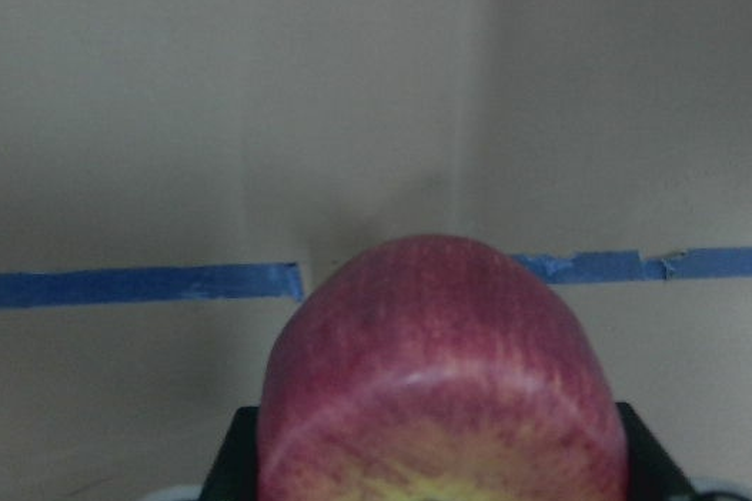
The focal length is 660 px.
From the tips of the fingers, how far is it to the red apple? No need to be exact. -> 6 cm
